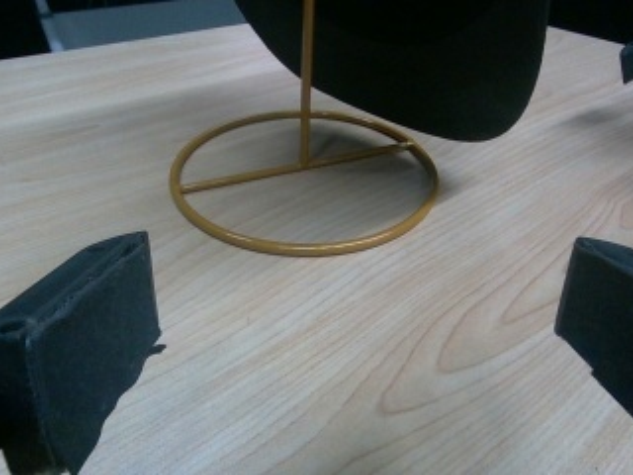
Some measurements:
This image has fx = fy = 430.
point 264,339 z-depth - 17 centimeters.
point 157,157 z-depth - 27 centimeters.
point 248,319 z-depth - 17 centimeters.
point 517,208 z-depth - 24 centimeters.
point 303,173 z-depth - 26 centimeters.
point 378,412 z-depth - 14 centimeters.
